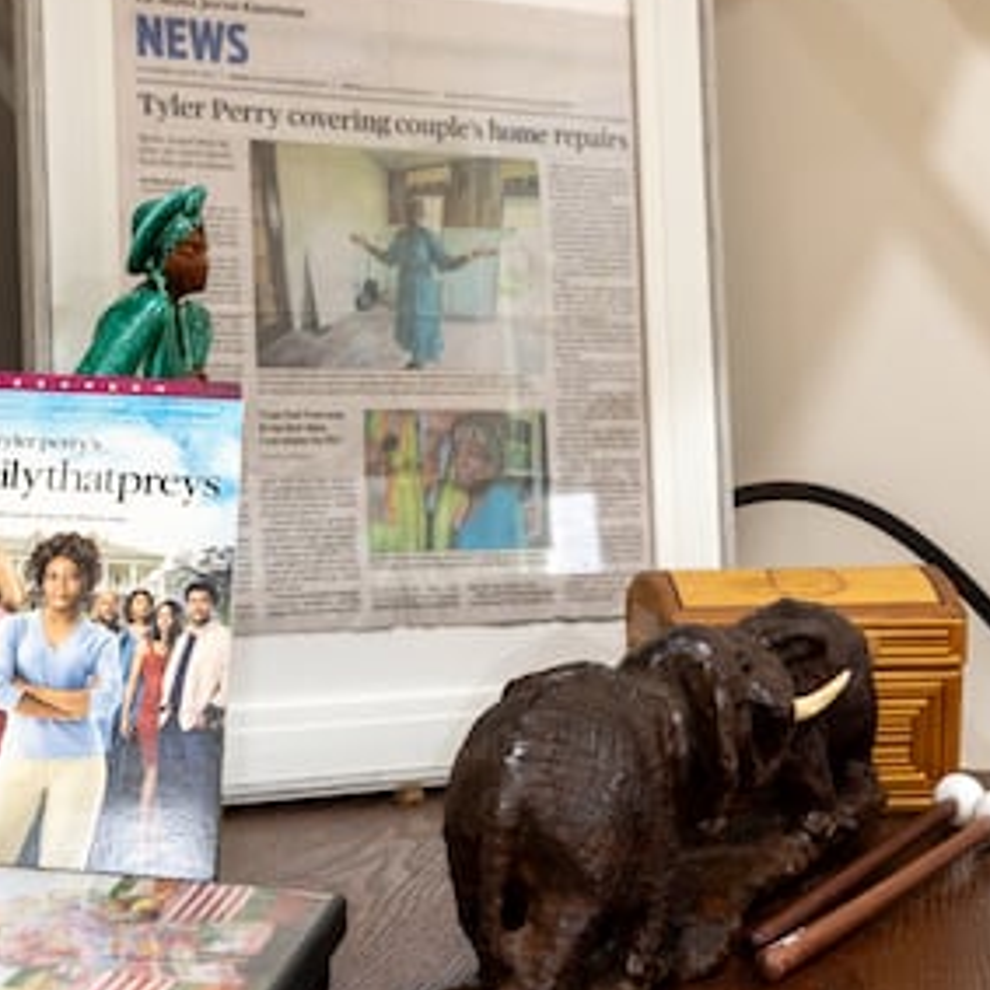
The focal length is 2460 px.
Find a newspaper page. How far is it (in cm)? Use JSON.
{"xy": [407, 288], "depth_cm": 122.2}
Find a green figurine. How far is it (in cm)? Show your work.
Location: (159, 299)
Edge pixels: (138, 376), (190, 187)
Size in the image = √((190 − 138)² + (376 − 187)²) = 196 px
Actual size ≈ 8.6 cm
Distance = focal length × actual size / size in the image = 2460 × 8.6 / 196 = 107.9 cm
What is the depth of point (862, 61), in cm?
139.4
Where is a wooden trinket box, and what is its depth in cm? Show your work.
Location: (890, 627)
Edge pixels: (641, 571), (960, 704)
Size in the image = √((960 − 641)² + (704 − 571)²) = 346 px
Actual size ≈ 15.7 cm
Distance = focal length × actual size / size in the image = 2460 × 15.7 / 346 = 111.6 cm
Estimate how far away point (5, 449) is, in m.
1.01
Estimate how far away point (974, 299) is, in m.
1.37
